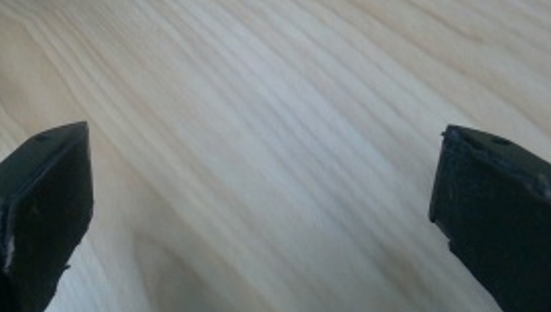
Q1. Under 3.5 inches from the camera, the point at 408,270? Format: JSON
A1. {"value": false}

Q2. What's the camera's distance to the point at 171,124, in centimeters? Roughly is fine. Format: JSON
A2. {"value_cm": 14}

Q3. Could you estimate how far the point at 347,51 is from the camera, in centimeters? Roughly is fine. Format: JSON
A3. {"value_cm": 16}

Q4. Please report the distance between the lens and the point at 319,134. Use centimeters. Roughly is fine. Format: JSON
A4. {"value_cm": 14}

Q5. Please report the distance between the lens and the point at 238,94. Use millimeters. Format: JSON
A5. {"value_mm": 148}

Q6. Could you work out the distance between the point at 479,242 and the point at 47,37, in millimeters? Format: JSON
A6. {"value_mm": 159}

